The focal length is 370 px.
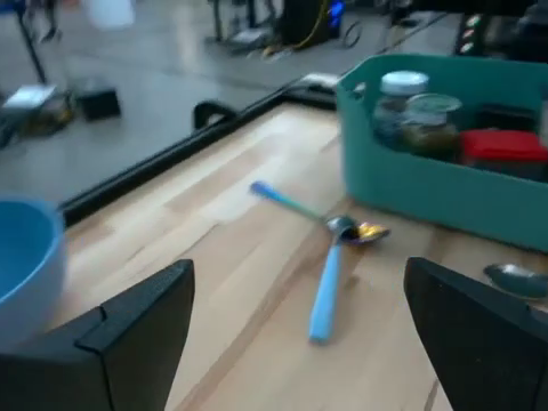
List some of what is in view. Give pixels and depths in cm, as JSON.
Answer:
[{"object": "teal bin", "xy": [492, 160], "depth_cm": 32.4}]

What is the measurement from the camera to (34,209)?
0.284 meters

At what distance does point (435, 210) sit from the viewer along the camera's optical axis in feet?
1.143

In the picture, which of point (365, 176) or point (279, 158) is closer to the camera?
point (365, 176)

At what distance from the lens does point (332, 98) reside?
0.630m

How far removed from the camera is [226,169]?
0.470m

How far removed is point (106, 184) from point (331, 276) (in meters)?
0.273

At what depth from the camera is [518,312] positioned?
0.235 feet

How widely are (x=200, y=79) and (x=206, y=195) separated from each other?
3.862 m

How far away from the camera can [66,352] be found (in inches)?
2.23

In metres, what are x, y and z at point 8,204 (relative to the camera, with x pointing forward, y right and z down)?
(0.291, -0.214, 0.000)

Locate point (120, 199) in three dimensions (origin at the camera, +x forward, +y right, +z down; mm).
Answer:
(419, -176, -7)

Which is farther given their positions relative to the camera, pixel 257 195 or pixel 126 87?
pixel 126 87

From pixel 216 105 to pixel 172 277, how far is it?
50.6 centimetres

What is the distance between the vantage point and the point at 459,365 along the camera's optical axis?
8.2 cm

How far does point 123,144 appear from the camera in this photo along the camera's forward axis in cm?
275.2

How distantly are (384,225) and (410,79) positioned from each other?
16.3 cm

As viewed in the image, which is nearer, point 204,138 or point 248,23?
point 204,138
